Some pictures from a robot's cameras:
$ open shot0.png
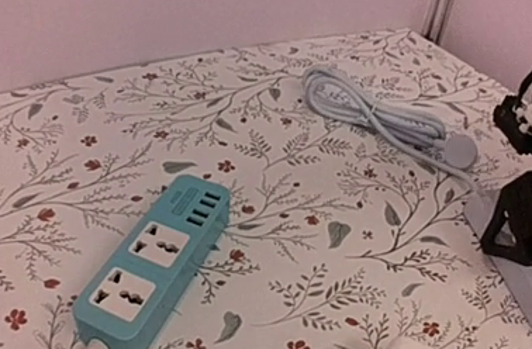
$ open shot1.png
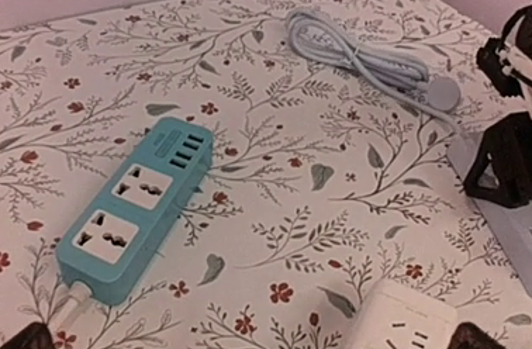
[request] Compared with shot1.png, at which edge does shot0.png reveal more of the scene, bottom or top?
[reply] top
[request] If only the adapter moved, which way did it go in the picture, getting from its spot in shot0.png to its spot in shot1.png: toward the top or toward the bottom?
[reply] toward the top
